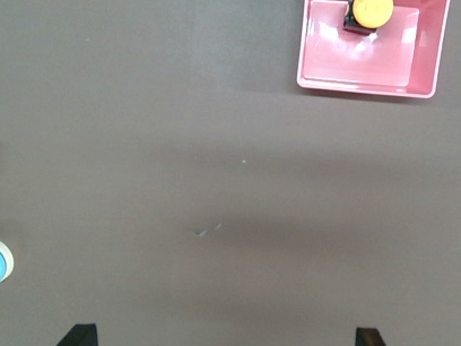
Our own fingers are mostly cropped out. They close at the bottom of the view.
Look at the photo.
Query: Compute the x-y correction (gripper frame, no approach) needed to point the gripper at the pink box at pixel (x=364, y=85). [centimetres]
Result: right by 14.0 cm, up by 12.9 cm
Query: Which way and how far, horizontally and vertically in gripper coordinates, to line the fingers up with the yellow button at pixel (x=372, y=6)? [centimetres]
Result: right by 12.5 cm, up by 19.9 cm
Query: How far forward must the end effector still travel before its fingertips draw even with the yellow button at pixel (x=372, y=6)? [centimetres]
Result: 29.1 cm
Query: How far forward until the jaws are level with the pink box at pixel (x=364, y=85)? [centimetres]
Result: 37.5 cm
